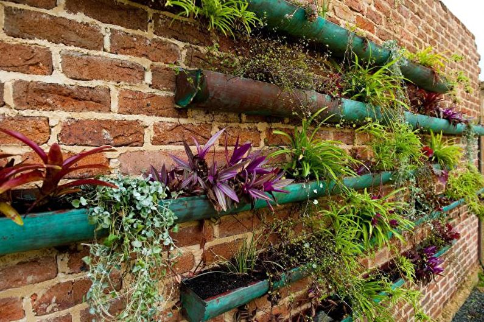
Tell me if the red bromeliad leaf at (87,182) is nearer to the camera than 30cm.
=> no
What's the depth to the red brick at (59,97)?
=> 73.0cm
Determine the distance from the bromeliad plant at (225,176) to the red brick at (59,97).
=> 40.4cm
